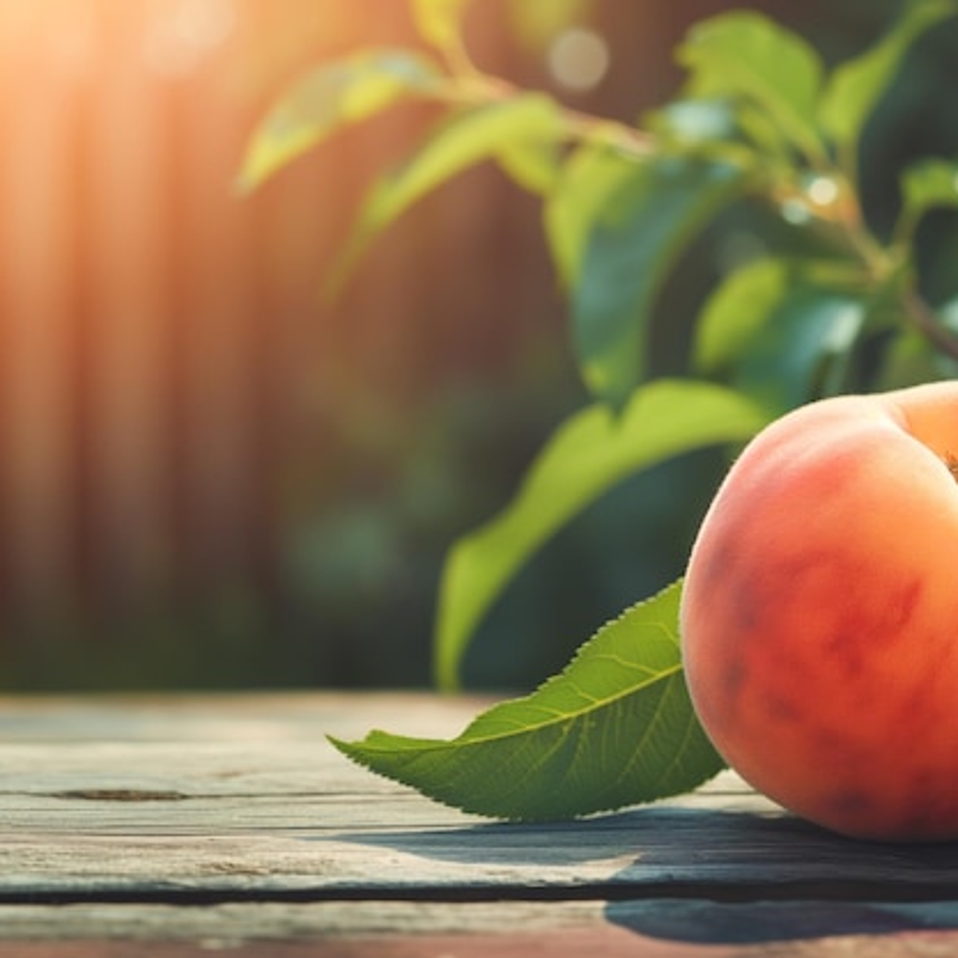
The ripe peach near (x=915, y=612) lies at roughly 0.431 m from the camera.
